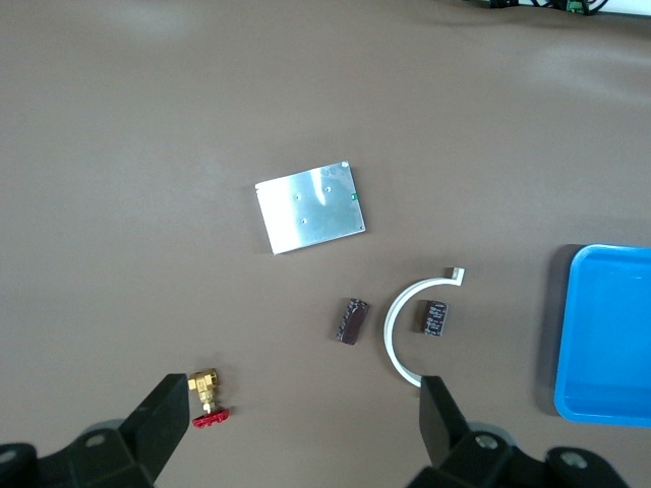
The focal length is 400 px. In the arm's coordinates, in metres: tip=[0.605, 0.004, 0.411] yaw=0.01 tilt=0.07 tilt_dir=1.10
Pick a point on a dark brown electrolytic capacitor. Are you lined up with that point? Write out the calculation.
Dark brown electrolytic capacitor: at (353, 319)
Spot straight below the gripper: (313, 284)
Error right in the image ≈ 0.057 m
Error up in the image ≈ -0.050 m
Image right, in the arm's axes = (cos(yaw), sin(yaw)) = (cos(0.01), sin(0.01)) = (1.000, 0.010)
Image up, in the arm's axes = (-sin(yaw), cos(yaw)) = (-0.010, 1.000)
Move = error right × image right + error up × image up = 0.057 × (1.000, 0.010) + (-0.050) × (-0.010, 1.000) = (0.058, -0.049) m
New position = tip + move = (0.605, 0.004) + (0.058, -0.049) = (0.663, -0.045) m
Length of the move = √(0.058² + (-0.049)²) = 0.076 m
Lined up (within 0.02 m)? 0.076 ≥ 0.02, so no
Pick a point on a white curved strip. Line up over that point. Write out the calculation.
White curved strip: at (455, 280)
Spot straight below the gripper: (313, 284)
Error right in the image ≈ 0.203 m
Error up in the image ≈ 0.003 m
Image right, in the arm's axes = (cos(yaw), sin(yaw)) = (cos(0.01), sin(0.01)) = (1.000, 0.010)
Image up, in the arm's axes = (-sin(yaw), cos(yaw)) = (-0.010, 1.000)
Move = error right × image right + error up × image up = 0.203 × (1.000, 0.010) + 0.003 × (-0.010, 1.000) = (0.203, 0.005) m
New position = tip + move = (0.605, 0.004) + (0.203, 0.005) = (0.808, 0.009) m
Length of the move = √(0.203² + 0.005²) = 0.203 m
Lined up already (within 0.02 m)? 0.203 ≥ 0.02, so no
